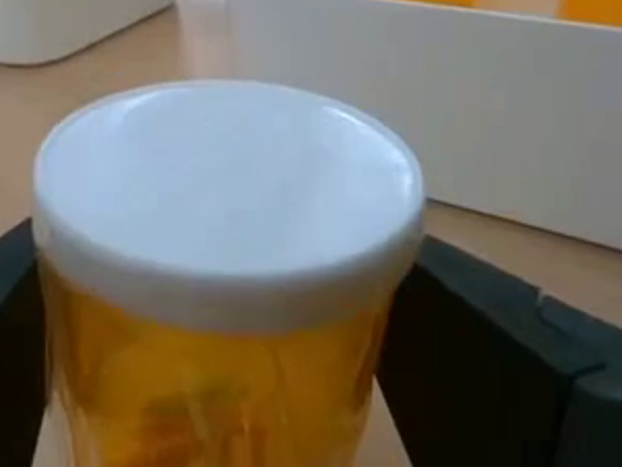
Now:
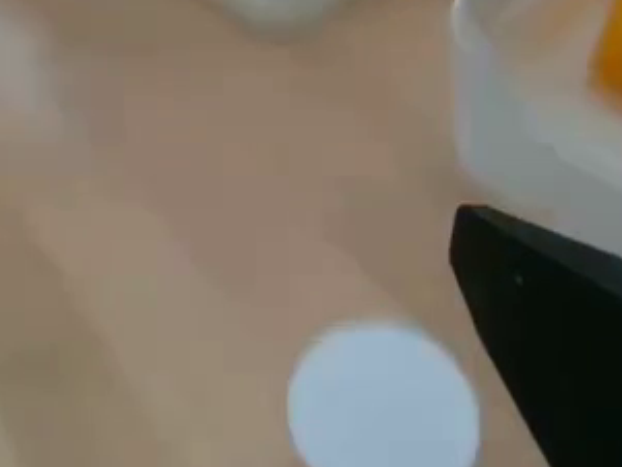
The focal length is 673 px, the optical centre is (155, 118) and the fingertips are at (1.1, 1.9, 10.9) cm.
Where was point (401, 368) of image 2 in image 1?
[229, 109]
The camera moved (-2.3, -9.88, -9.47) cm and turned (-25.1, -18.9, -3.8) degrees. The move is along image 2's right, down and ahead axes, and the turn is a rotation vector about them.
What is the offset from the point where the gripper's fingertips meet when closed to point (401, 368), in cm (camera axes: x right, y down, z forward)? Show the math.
Match in image 1: (229, 109)
Lens distortion: small
With the camera's turn undone = (229, 109) rotated by (25.1, 18.9, 3.8) degrees = (511, -215)
Shift in y = -215 - 368 = -583 px
Pixels from centre = -215 - 118 = -333 px
Depth = (focal length * move down - pixels from centre * move ahead) / shift = (673 * (-9.88) - (-333) * (-9.47)) / (-583) = (-6649.24 - 3153.51) / (-583) = -9802.75 / (-583) = 16.8 cm
Right of the camera = (x - centre x) * depth / focal length = (401 - 155) * 16.8 / 673 = 6.1 cm
Down from the camera = (y - centre y) * depth / focal length = (368 - 118) * 16.8 / 673 = 6.2 cm
From the fingertips = (right, down, depth) - fingertips = (6.1, 6.2, 16.8) - (1.1, 1.9, 10.9) = (5.0, 4.3, 5.9) cm
Between the fingers? no
